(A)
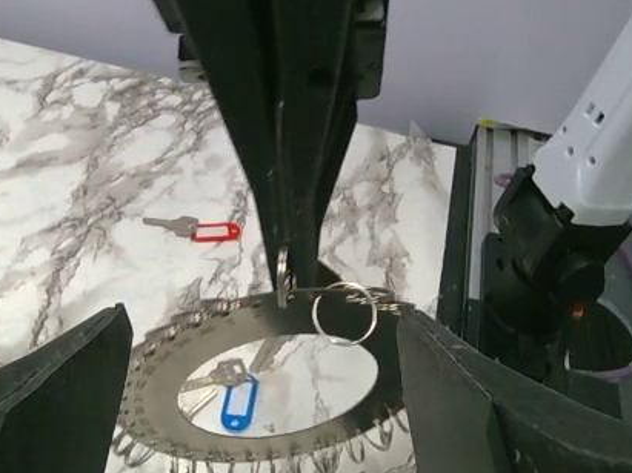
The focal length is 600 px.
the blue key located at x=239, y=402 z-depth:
0.442m
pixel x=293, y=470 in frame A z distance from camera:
0.413m
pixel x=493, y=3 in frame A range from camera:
0.661m
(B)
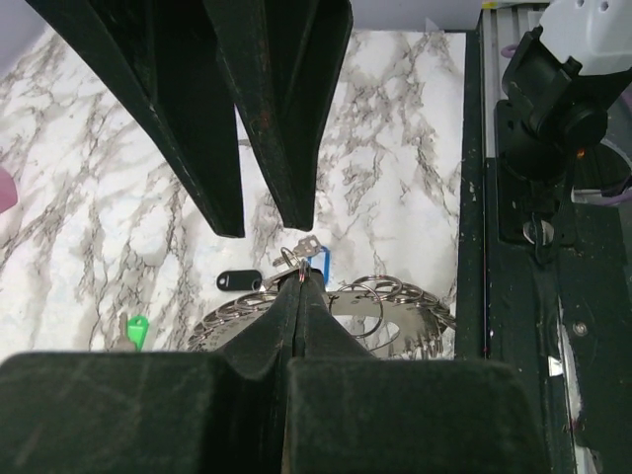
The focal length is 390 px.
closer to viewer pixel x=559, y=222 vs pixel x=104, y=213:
pixel x=559, y=222
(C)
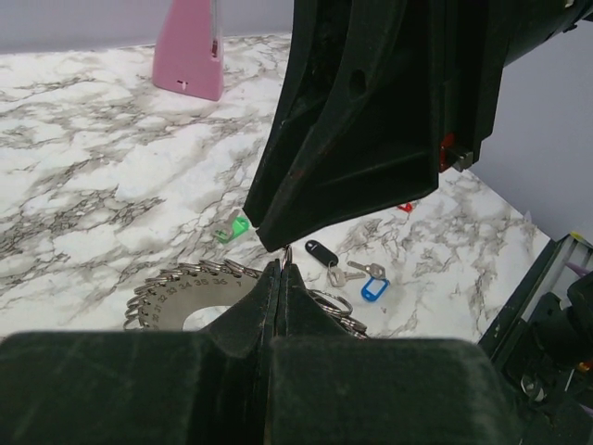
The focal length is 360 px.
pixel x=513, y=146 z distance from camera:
0.698m
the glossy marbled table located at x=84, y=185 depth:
0.421m
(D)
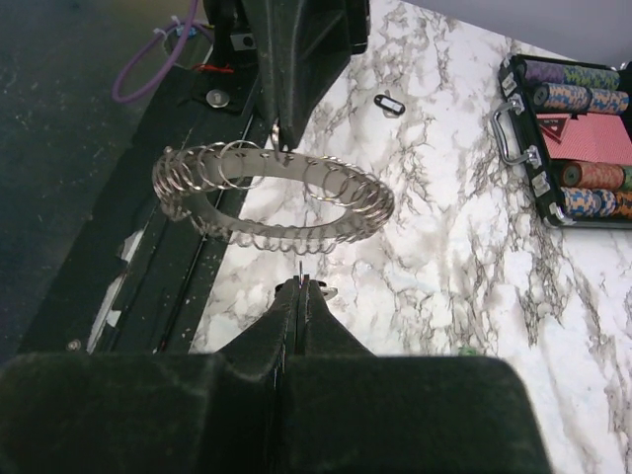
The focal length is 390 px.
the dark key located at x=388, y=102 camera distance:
0.569m
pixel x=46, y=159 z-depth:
0.442m
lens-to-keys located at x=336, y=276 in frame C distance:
0.454m
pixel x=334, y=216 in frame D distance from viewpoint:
0.482m
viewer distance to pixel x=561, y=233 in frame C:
0.703m
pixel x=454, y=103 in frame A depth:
0.753m
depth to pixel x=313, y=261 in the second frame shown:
0.395m
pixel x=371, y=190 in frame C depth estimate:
0.159m
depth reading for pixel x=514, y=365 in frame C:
0.451m
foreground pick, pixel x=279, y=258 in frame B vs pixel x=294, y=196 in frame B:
pixel x=294, y=196 in frame B
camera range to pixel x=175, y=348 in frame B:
0.365m
